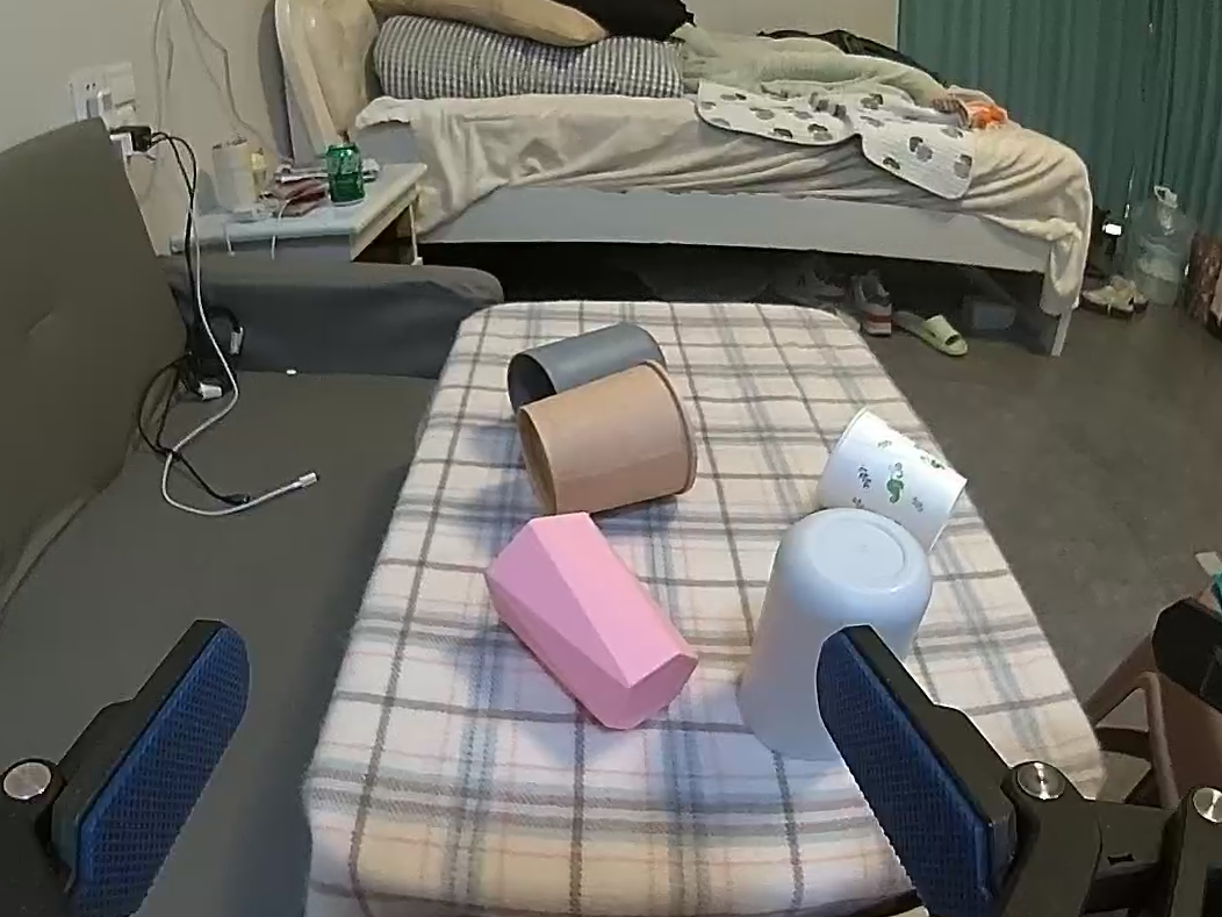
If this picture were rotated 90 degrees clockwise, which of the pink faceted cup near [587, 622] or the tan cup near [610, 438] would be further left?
The pink faceted cup

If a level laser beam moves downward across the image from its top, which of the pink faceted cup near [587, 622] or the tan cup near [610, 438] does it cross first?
The tan cup

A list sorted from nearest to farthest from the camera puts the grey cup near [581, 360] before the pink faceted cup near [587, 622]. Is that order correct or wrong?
Wrong

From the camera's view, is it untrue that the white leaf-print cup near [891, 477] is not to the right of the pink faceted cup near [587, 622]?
Yes

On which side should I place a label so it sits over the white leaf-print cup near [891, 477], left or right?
Right

